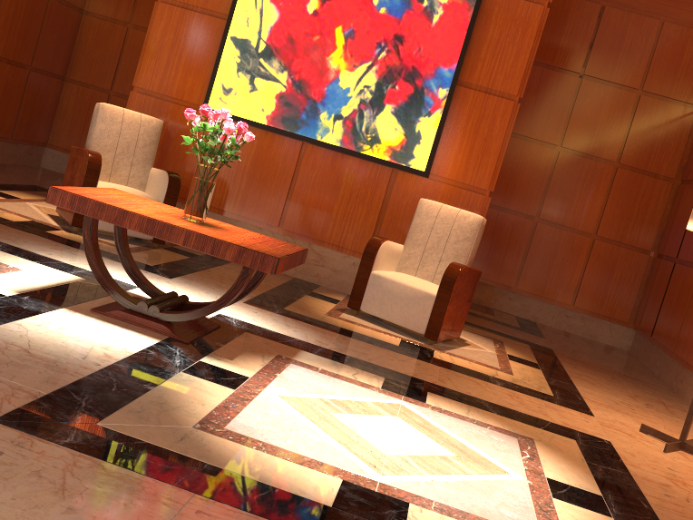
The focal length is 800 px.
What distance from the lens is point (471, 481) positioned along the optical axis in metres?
3.14

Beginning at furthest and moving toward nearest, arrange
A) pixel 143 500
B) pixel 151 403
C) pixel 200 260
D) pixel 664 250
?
pixel 664 250
pixel 200 260
pixel 151 403
pixel 143 500

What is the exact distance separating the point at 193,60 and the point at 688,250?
4.80 meters

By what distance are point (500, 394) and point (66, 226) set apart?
3.41 meters

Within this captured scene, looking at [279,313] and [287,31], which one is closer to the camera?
[279,313]

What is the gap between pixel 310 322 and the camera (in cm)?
519

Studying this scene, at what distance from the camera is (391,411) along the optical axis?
3.75m

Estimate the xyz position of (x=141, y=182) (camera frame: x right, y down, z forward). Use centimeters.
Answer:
(-165, -62, 645)

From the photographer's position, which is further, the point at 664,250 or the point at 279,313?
the point at 664,250

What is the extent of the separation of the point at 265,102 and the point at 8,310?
360cm

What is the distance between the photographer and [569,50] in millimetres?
8470

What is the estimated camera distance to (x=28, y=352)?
3.09 m

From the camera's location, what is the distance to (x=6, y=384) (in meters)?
2.72

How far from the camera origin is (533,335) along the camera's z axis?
7689mm

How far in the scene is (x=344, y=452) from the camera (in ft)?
9.96

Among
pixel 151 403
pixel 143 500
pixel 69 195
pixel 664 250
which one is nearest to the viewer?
pixel 143 500

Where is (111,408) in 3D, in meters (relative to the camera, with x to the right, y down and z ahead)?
(-0.80, 0.51, 2.78)

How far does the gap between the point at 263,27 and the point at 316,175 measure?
131cm

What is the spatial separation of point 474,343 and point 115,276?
9.26 feet

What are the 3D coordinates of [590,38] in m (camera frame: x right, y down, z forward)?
(2.60, -2.35, 8.43)

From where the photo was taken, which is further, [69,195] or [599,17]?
[599,17]

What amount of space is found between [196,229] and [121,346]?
26.1 inches

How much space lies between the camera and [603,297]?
861cm
